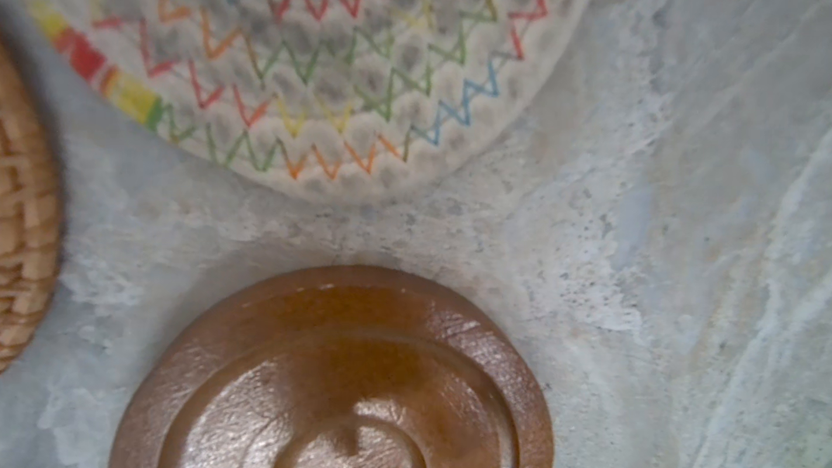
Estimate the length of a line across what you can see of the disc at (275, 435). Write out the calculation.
Physical size ≈ 10.8 cm
Endpoints: (116, 435), (553, 435)
Size in pixels = 553 - 116 = 437 px
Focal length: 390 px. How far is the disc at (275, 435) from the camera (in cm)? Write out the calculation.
Depth = focal length * physical size / size in pixels = 390 * 10.8 / 437 = 9.6 cm
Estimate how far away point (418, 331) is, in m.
0.092
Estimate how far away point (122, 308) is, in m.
0.087
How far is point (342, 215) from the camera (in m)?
0.086
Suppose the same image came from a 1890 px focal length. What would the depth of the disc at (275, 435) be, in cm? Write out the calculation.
Depth = focal length * physical size / size in pixels = 1890 * 10.8 / 437 = 46.7 cm
